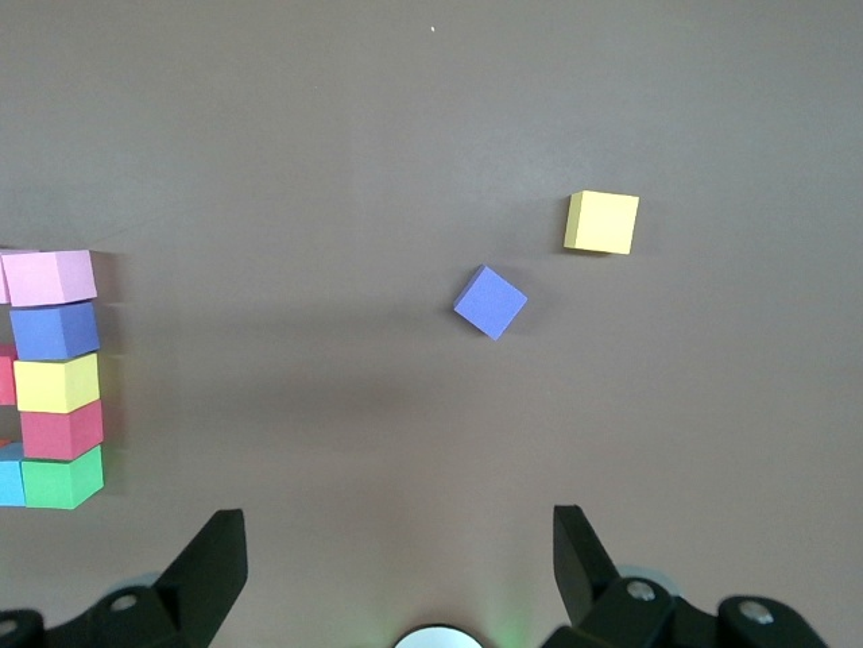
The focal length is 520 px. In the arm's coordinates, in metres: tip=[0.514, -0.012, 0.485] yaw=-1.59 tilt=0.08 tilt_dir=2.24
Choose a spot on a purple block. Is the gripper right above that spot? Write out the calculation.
Purple block: pixel (490, 303)
Going straight down, the gripper lands at: (445, 309)
Error right in the picture ~ 0.052 m
Error up in the picture ~ 0.015 m
Picture right, in the arm's axes = (cos(yaw), sin(yaw)) = (cos(-1.59), sin(-1.59)) = (-0.019, -1.000)
Picture up, in the arm's axes = (-sin(yaw), cos(yaw)) = (1.000, -0.019)
Move = error right * picture right + error up * picture up = 0.052 * (-0.019, -1.000) + 0.015 * (1.000, -0.019) = (0.014, -0.052) m
Target = tip + move = (0.514, -0.012) + (0.014, -0.052) = (0.528, -0.064) m
Distance to move = sqrt(0.014**2 + (-0.052)**2) = 0.054 m
Lined up (within 0.02 m)? 0.054 >= 0.02, so no
